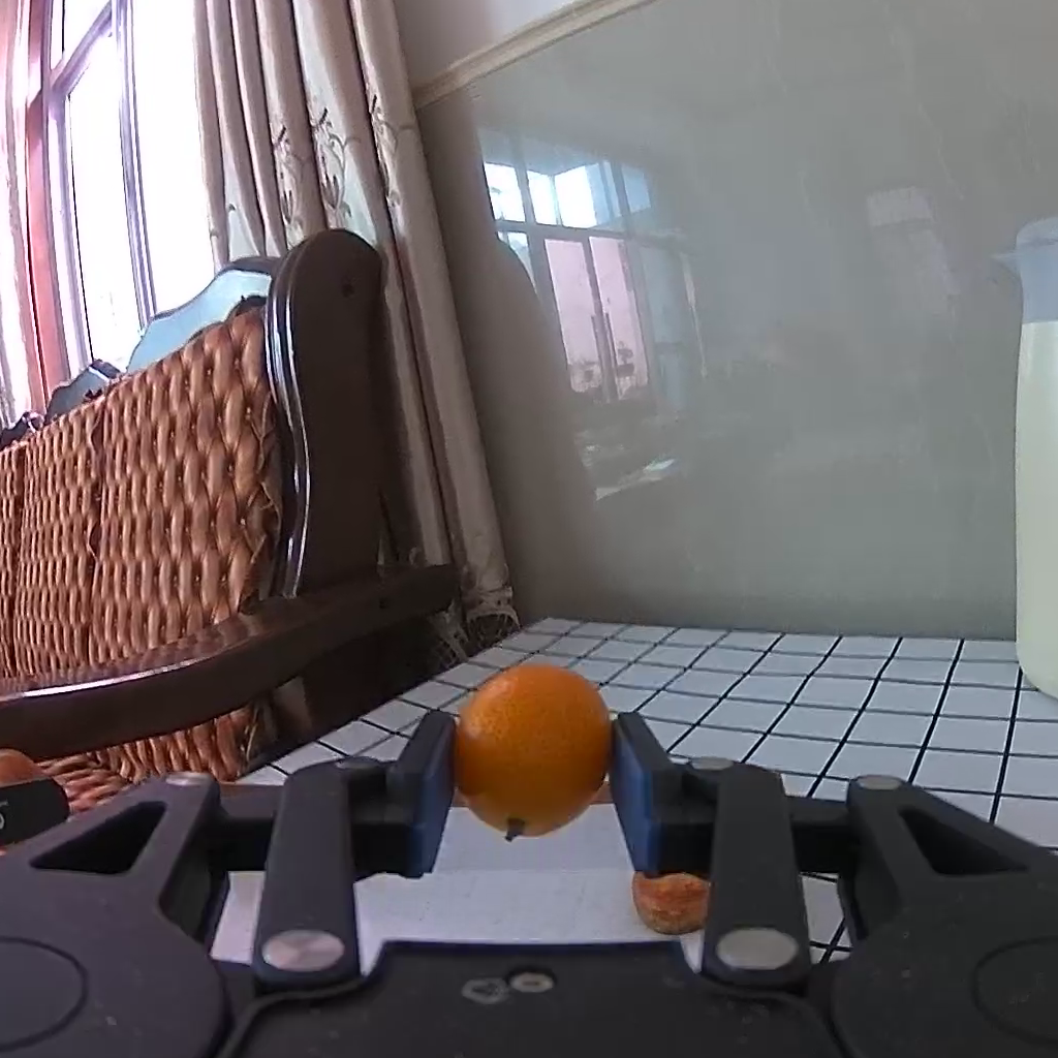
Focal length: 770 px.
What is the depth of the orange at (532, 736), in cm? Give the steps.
Actual span ≈ 3.1 cm
Endpoints: (532, 663), (532, 835)
Apparent span = 835 − 663 = 172 px
Depth = focal length × actual span / apparent span = 770 × 3.1 / 172 = 13.9 cm
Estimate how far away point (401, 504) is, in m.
0.757
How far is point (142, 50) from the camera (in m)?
1.207
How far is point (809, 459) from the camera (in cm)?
56.2
